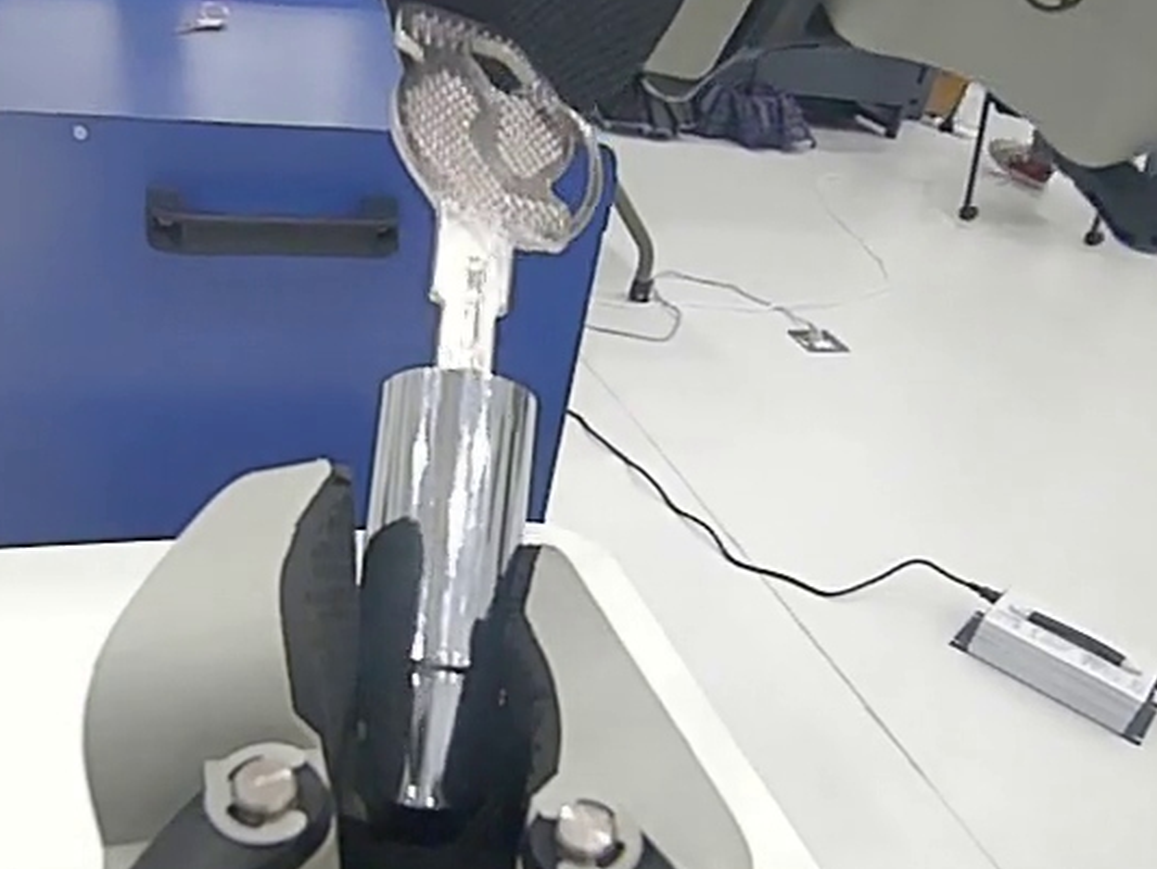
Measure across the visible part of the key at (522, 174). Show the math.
Actual size ≈ 2.4 cm
Edge pixels: (424, 193), (599, 161)
Size in pixels = √((599 - 424)² + (193 - 161)²) = 178 px
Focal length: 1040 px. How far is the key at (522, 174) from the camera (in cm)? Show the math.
Distance from the camera = focal length · actual size / size in pixels = 1040 · 2.4 / 178 = 14.0 cm
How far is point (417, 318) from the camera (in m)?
0.636
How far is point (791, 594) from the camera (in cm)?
171.2
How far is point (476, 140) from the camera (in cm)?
13.2
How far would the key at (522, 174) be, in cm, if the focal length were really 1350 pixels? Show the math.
Distance from the camera = focal length · actual size / size in pixels = 1350 · 2.4 / 178 = 18.2 cm
